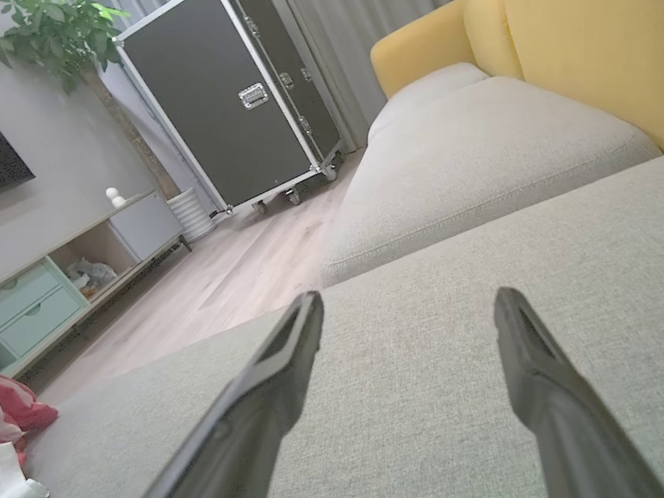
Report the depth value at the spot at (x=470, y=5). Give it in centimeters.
204.0 centimeters
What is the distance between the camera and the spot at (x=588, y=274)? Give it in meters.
0.275 meters
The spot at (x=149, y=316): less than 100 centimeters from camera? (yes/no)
No
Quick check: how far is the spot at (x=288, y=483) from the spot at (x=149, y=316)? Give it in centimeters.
224.4 centimeters
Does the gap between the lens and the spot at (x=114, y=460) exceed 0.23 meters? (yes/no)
Yes
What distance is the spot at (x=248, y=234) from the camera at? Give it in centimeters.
284.2 centimeters
